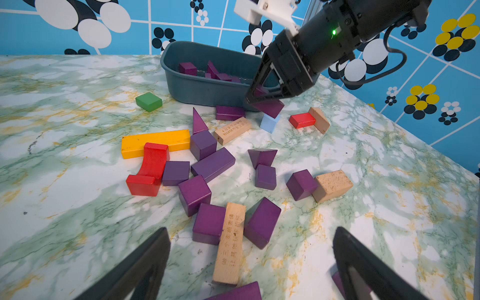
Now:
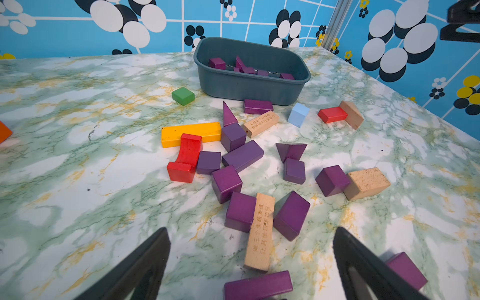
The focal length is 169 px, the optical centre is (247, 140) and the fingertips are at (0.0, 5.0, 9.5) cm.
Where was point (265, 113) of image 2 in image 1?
[238, 119]
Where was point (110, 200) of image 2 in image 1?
[54, 223]
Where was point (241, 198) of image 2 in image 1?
[210, 209]
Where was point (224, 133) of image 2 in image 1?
[193, 141]
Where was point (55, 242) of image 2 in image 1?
out of view
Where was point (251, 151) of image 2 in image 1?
[222, 159]
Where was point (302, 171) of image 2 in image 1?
[273, 176]
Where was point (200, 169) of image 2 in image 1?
[166, 180]
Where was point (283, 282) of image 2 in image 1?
[252, 294]
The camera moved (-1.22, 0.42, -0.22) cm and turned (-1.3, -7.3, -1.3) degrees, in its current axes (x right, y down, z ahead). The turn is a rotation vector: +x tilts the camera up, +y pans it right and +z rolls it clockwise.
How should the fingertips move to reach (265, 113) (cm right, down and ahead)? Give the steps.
In image 1: (238, 119)
Lens distortion: small
Corrected for the turn = (238, 119) rotated by (1.3, 7.3, 1.3) degrees = (260, 115)
Shift in x = 260 − 265 = -5 px, too small to triangulate
Depth ≈ 33.4 cm
Right of the camera ≈ 3.5 cm
Down from the camera ≈ -5.1 cm
From the fingertips = (right, down, depth) − fingertips = (3.5, -5.1, 33.4) − (0.0, 5.0, 9.5) = (3.5, -10.1, 23.9) cm
Between the fingers? no
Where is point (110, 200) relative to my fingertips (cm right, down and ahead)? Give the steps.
In image 1: (54, 223)
Lens distortion: small
Corrected for the turn = (54, 223) rotated by (1.3, 7.3, 1.3) degrees = (98, 205)
Shift in x = 98 − 110 = -12 px
Pixels from centre = 98 − 247 = -149 px
Depth = (focal length × move right − pixels from centre × move ahead) / shift = (169 × (-1.22) − (-149) × (-0.22)) / (-12) = (-206.18 − 32.78) / (-12) = -238.96 / (-12) = 19.9 cm
Right of the camera ≈ -16.4 cm
Down from the camera ≈ 6.7 cm
From the fingertips = (right, down, depth) − fingertips = (-16.4, 6.7, 19.9) − (0.0, 5.0, 9.5) = (-16.4, 1.7, 10.4) cm
Between the fingers? no
